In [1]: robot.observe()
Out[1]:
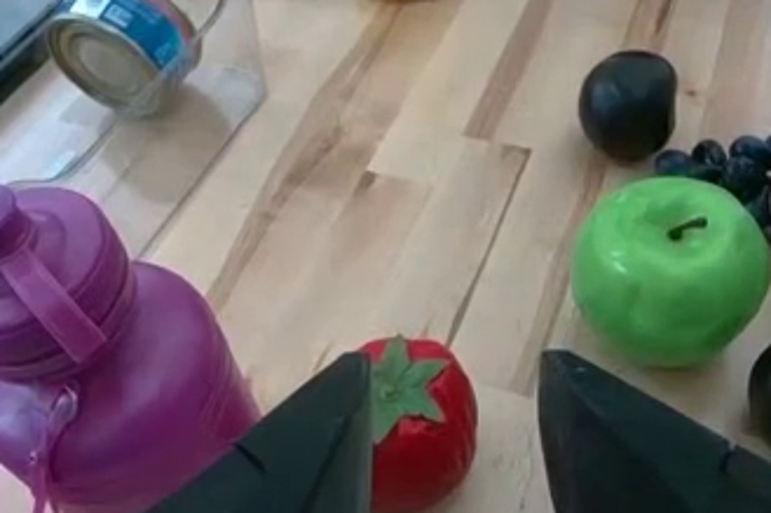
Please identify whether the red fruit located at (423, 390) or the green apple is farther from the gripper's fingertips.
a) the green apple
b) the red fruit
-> a)
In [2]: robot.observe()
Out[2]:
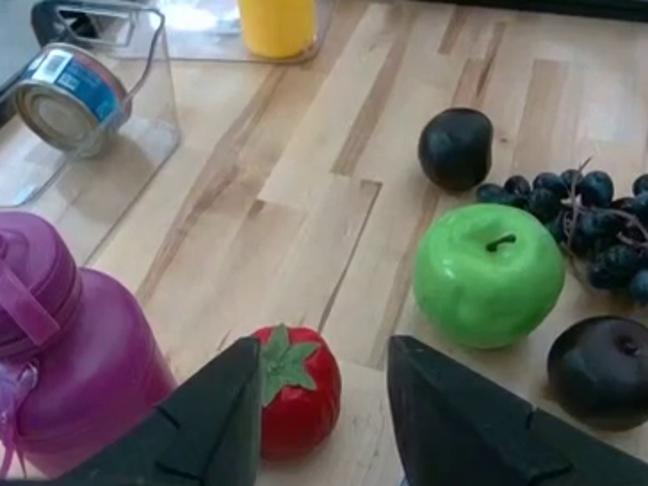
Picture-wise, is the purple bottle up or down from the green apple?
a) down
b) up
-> a)
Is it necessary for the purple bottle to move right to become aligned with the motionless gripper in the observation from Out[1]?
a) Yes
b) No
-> a)
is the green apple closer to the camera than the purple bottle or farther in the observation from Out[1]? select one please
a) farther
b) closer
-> a)
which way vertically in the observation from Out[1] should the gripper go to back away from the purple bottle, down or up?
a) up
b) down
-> a)
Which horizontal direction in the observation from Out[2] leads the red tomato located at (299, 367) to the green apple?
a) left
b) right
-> b)
